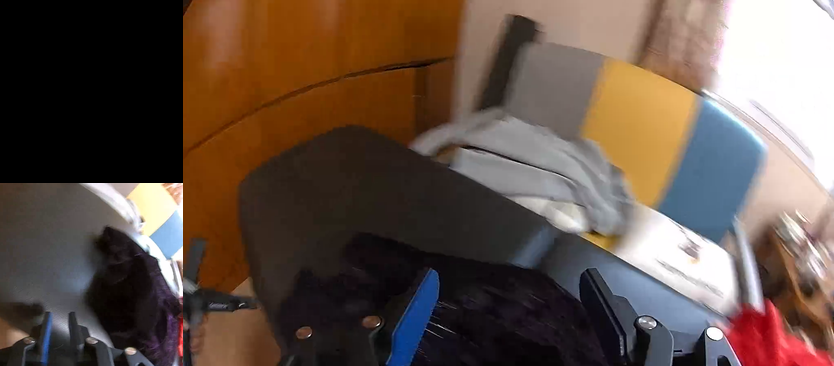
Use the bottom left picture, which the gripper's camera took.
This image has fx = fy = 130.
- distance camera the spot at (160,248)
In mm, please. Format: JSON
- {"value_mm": 1221}
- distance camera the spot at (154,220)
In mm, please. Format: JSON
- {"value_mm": 1050}
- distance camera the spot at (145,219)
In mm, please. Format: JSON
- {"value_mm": 1055}
